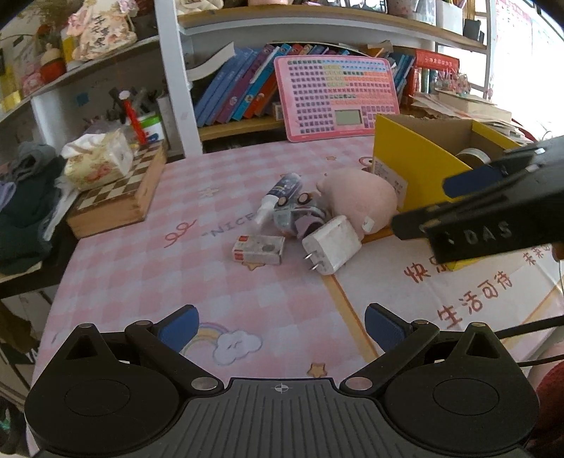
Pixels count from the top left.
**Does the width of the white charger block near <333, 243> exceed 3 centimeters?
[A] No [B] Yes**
B

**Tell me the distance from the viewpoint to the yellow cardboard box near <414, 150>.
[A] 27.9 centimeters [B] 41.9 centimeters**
A

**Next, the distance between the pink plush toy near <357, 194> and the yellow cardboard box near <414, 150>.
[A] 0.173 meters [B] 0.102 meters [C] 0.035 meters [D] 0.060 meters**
B

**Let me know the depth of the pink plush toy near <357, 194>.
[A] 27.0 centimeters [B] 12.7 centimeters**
A

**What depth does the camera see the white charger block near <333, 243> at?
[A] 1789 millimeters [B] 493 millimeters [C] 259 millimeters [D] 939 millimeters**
C

